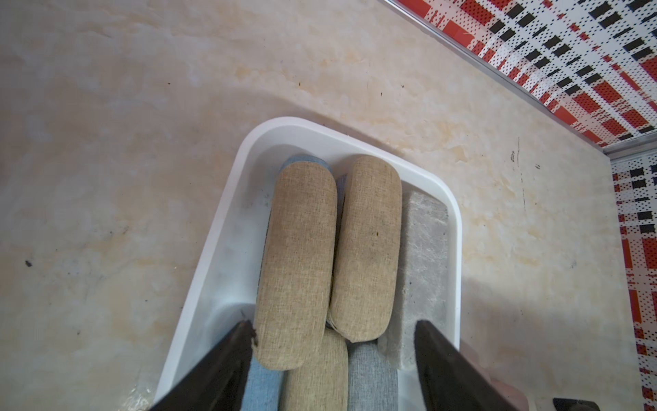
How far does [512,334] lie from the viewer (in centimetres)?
36.0

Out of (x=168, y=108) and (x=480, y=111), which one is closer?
(x=168, y=108)

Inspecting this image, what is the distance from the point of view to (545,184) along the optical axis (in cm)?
47.1

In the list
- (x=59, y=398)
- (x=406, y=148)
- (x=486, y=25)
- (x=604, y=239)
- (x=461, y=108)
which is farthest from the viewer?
(x=604, y=239)

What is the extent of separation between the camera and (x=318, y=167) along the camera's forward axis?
214 mm

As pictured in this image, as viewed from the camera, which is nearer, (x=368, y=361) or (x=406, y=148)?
(x=368, y=361)

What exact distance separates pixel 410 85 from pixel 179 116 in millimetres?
338

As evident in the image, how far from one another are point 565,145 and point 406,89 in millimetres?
447

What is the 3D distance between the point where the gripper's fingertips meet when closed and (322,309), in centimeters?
10.2

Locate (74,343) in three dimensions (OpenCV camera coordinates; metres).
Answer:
(-0.207, 0.106, 0.185)

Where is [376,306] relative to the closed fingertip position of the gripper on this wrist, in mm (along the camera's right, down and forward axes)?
(40, 33, 103)

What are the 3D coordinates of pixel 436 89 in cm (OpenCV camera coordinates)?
(18.4, -18.6, 40.4)

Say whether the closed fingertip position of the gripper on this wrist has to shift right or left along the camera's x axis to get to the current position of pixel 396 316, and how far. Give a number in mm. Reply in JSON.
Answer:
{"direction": "right", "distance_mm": 61}

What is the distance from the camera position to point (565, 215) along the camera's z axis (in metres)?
0.48

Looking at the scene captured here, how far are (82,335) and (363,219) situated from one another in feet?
0.82

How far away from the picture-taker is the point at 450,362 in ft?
0.23

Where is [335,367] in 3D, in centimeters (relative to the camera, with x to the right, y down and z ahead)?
(0.4, 14.4, 21.5)

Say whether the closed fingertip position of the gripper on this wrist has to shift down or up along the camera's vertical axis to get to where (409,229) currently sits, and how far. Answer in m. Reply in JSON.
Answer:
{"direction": "up", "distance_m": 0.025}

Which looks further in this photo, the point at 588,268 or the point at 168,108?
the point at 588,268

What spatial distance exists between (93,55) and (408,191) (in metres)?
0.34

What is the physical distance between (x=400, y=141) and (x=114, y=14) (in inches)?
14.27

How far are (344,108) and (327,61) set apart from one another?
69mm

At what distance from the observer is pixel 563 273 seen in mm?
437

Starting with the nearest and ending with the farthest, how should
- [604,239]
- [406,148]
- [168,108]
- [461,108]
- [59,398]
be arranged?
[59,398] → [168,108] → [406,148] → [461,108] → [604,239]

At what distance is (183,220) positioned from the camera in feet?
0.75

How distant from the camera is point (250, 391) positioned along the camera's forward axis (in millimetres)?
192

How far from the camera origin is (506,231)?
401mm
